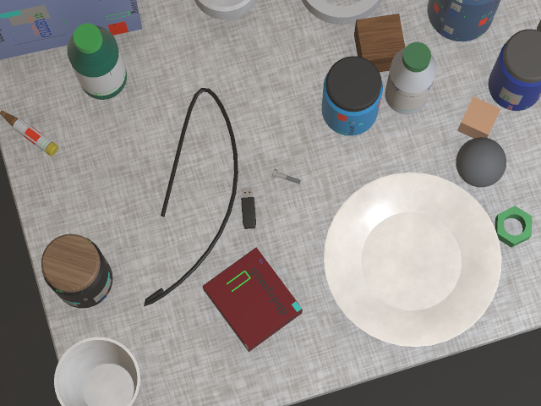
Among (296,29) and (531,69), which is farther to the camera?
(296,29)

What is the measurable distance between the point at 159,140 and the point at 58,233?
158mm

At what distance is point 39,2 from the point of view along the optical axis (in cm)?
150.1

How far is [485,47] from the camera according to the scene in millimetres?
1635

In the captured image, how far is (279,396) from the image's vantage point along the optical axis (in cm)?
154.2

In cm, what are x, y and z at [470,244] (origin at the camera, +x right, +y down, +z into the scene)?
(22.6, 4.6, 157.1)

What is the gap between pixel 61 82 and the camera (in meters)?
1.63

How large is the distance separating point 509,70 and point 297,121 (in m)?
0.26

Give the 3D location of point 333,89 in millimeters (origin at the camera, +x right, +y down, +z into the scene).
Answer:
(69, -124, 1516)

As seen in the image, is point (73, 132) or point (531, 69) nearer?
point (531, 69)

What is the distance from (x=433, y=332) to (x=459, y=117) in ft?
0.84

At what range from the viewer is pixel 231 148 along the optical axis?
5.279 ft

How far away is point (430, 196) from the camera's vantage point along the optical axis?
5.188 ft

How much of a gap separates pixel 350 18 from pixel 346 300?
333mm

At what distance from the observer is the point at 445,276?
156.8cm

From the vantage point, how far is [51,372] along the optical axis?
2.23m

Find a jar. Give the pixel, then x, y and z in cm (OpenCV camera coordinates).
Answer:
(352, 96), at (8.9, -11.6, 151.4)

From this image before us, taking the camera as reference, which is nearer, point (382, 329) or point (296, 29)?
point (382, 329)
